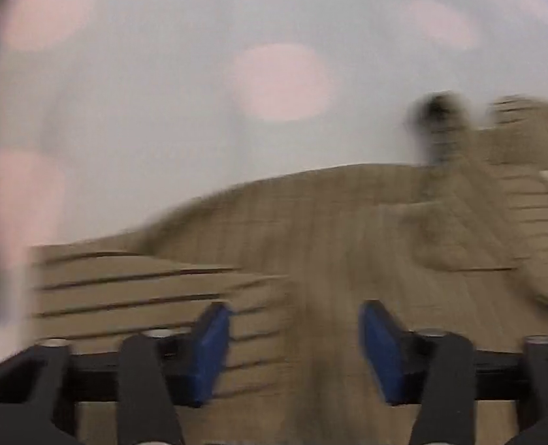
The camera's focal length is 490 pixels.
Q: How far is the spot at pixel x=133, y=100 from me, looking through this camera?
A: I'd say 26.8 cm.
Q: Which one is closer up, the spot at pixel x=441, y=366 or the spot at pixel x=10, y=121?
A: That would be the spot at pixel x=441, y=366.
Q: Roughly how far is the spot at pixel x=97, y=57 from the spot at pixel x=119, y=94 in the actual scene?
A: Looks like 3.6 cm.
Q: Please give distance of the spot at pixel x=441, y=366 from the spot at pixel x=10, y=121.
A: It comes to 25.8 cm.
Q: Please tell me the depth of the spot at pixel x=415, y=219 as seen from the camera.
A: Roughly 25.2 cm from the viewpoint.
